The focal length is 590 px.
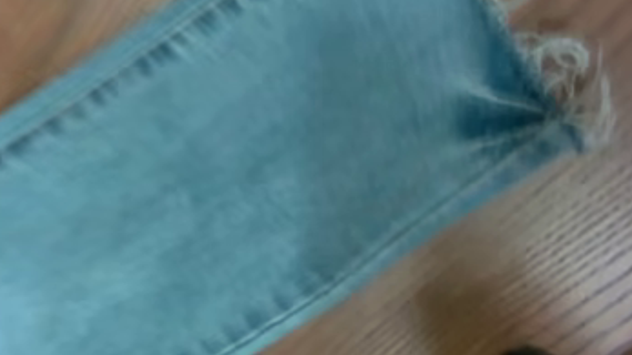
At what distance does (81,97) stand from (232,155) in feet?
0.245

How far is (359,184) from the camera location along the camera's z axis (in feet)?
0.837

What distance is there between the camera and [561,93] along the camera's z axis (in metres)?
0.235

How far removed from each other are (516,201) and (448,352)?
0.250 feet

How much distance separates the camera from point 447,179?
0.251m

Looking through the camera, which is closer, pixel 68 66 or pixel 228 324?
pixel 68 66

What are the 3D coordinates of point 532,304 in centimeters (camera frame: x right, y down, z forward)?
(8.9, 5.3, 26.5)

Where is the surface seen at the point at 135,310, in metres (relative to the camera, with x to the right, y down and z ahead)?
(-0.091, 0.067, 0.290)

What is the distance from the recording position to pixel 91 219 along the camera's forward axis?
276mm

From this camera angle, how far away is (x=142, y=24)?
0.798 feet

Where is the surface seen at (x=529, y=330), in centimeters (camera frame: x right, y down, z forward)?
(8.9, 6.5, 26.9)

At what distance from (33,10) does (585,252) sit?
255mm

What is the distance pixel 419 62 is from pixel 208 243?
12.2 cm

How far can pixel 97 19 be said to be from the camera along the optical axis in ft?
0.803

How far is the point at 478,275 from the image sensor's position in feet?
0.864

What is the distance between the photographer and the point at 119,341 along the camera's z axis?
297mm

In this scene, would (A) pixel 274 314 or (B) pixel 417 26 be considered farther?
(A) pixel 274 314

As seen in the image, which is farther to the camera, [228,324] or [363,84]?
[228,324]

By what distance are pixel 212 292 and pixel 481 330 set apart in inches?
4.79

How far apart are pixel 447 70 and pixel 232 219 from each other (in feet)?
0.365

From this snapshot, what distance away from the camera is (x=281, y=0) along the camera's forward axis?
23.4cm
